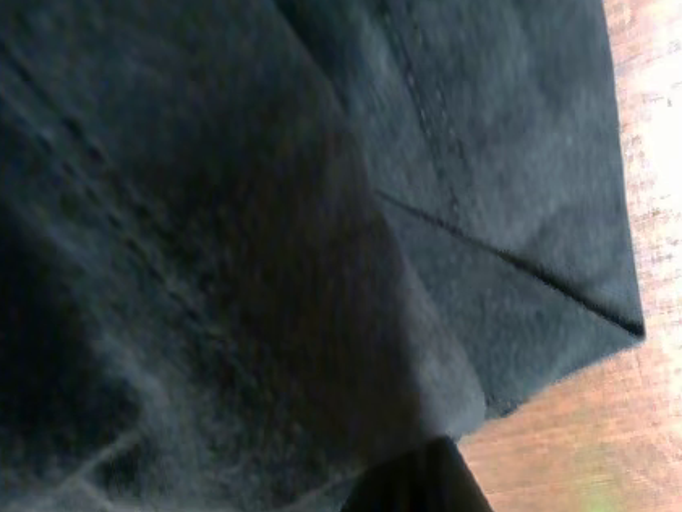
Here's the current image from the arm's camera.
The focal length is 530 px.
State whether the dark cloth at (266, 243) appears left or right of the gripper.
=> left
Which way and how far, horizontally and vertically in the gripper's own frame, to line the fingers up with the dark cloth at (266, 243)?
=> left 0.026 m / up 0.036 m
